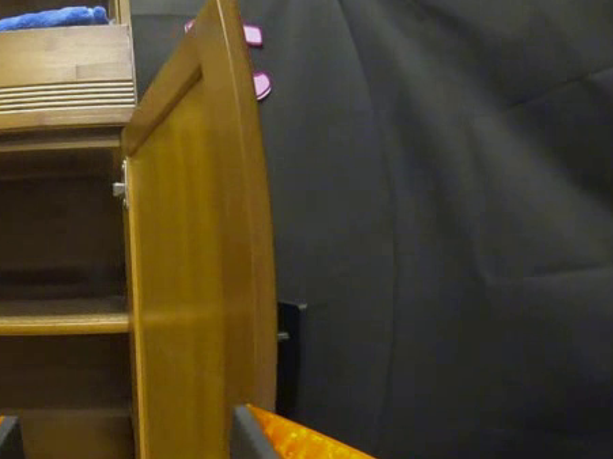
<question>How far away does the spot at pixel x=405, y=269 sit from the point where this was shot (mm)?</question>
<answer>Around 1095 millimeters</answer>
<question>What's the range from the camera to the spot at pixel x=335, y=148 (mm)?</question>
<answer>Around 1105 millimeters</answer>
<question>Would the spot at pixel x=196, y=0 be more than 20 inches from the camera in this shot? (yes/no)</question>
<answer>Yes</answer>
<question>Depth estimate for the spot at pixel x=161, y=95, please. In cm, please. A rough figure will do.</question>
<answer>Around 30 centimeters</answer>
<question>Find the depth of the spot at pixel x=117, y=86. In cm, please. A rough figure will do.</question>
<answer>Around 44 centimeters</answer>
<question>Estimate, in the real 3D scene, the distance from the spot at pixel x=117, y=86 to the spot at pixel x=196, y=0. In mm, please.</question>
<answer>Around 773 millimeters</answer>
